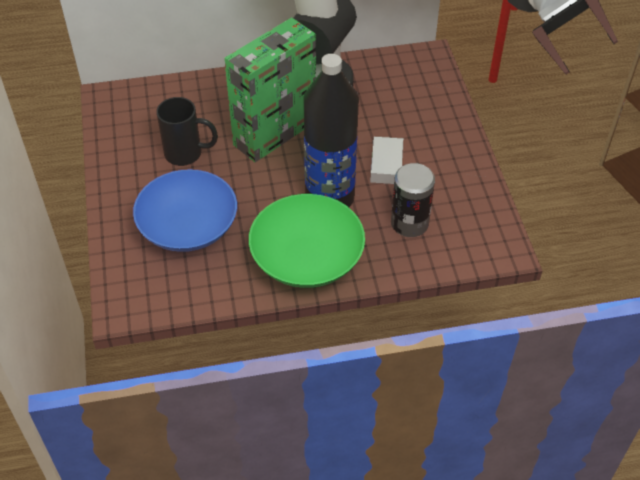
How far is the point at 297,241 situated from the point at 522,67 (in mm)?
1720

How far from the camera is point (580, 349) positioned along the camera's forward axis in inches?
44.46

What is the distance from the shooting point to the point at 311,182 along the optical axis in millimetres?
1637

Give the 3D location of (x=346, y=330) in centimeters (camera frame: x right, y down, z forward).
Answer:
(6.8, 23.3, 248.1)

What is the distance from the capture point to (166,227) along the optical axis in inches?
65.24

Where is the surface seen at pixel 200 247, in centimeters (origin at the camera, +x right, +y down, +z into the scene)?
(-19.7, 1.2, 158.7)

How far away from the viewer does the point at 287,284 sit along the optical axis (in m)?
1.542

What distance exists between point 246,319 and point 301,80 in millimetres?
447

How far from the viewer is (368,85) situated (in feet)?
6.189

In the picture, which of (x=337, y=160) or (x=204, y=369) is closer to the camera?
(x=204, y=369)

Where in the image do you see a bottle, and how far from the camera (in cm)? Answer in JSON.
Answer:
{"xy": [331, 133], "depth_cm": 152.6}

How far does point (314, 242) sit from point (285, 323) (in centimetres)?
88.7

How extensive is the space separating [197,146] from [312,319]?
0.871m

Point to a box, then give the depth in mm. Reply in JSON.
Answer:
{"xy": [270, 87], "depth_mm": 1655}

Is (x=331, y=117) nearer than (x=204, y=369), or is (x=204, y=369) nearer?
(x=204, y=369)

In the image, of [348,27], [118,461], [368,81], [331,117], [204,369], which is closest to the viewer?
[204,369]

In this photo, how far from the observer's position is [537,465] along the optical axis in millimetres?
1373

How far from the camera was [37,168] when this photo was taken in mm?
2834

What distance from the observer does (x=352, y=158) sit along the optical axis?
1.598 m
